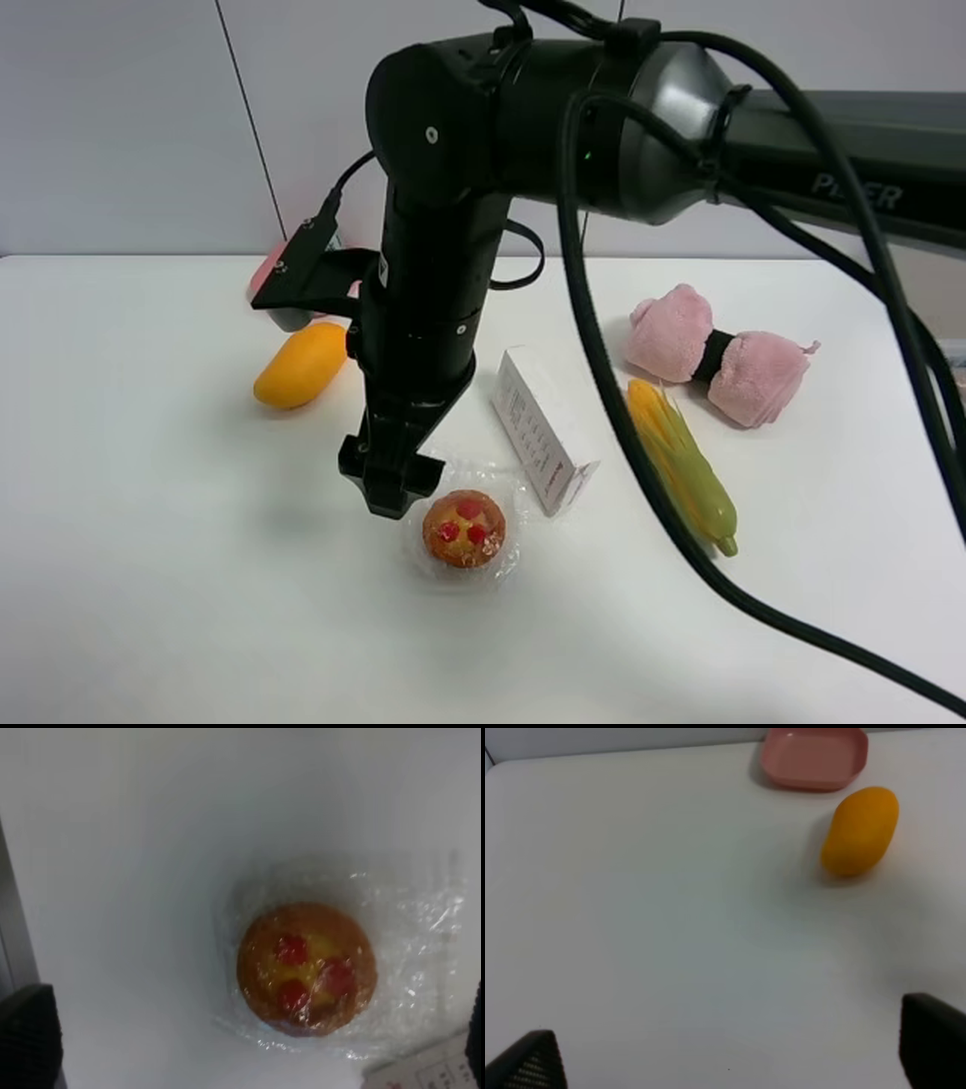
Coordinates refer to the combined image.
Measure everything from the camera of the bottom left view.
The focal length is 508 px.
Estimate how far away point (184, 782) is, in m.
0.275
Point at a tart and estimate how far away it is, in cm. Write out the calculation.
Position in the image: (307, 967)
Opposite edges: (238, 969), (375, 969)
Size in the image = 375 − 238 = 137 px
Real size ≈ 7.1 cm
Distance from the camera = focal length × real size ÷ size in the image = 508 × 7.1 ÷ 137 = 26.3 cm
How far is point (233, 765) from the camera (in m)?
0.271
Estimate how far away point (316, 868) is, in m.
0.278
